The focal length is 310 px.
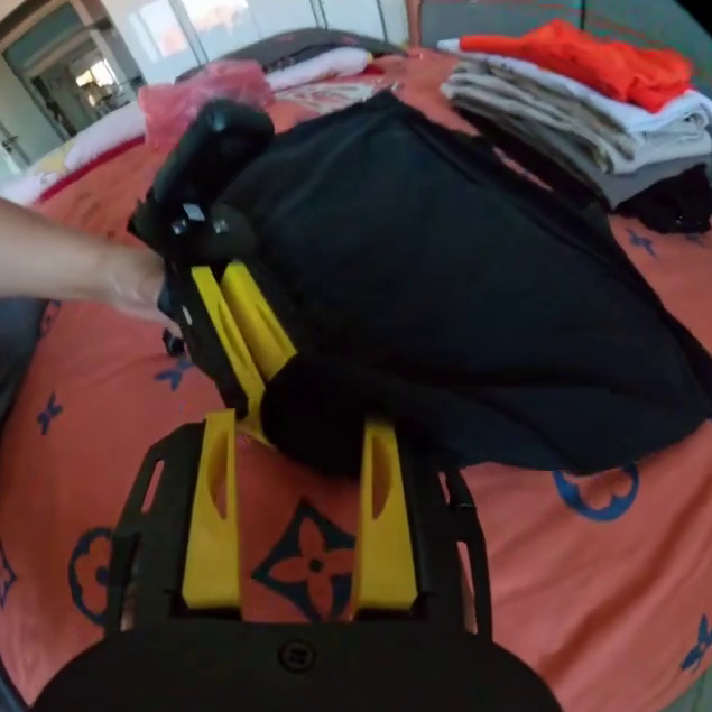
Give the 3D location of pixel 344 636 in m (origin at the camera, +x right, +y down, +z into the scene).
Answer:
(0.001, 0.048, 0.041)

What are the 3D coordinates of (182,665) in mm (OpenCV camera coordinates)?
(-26, 50, 29)

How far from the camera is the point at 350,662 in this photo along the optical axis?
0.037 meters

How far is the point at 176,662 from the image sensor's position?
29mm

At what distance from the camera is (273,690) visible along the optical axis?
0.029 meters

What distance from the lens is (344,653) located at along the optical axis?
3.8 centimetres

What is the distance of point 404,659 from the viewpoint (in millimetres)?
38

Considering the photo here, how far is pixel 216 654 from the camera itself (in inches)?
1.29

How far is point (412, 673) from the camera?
1.40 inches

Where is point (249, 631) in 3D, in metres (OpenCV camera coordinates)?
(-0.016, 0.047, 0.038)

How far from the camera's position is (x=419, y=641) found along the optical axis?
0.041 metres

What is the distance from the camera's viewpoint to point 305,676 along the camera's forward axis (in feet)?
0.108
